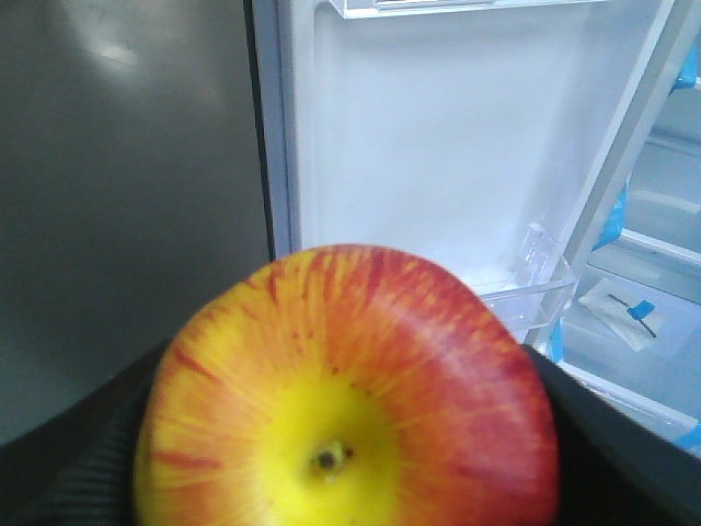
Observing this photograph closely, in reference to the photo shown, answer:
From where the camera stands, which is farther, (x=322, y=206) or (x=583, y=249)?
(x=583, y=249)

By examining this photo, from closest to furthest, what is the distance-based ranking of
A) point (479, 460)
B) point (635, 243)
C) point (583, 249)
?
point (479, 460), point (583, 249), point (635, 243)

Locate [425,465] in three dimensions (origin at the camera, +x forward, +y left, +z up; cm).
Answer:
(8.1, -1.1, -3.2)

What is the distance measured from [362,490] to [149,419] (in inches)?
1.40

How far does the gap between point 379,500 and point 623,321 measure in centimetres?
110.0

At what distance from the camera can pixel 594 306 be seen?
1.068m

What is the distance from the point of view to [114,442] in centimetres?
8.4

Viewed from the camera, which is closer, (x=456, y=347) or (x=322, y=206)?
(x=456, y=347)

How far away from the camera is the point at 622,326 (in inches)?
40.84

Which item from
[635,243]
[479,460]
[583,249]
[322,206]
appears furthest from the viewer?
[635,243]

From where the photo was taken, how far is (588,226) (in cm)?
61.8

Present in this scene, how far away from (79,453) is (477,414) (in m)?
0.058

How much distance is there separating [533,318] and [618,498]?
61.5cm

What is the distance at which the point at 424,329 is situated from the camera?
0.088 meters

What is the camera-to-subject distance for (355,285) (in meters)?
0.092

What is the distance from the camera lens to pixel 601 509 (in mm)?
79

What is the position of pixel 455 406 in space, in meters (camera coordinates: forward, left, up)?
(0.083, -0.016, -0.024)

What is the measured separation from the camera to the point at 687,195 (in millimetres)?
1070

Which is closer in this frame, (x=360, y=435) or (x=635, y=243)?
(x=360, y=435)

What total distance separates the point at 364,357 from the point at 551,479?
3.4 centimetres

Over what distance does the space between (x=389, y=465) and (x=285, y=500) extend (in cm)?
1.6

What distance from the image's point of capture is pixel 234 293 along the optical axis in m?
0.098

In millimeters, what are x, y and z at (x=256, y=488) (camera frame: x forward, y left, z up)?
(81, 13, -36)
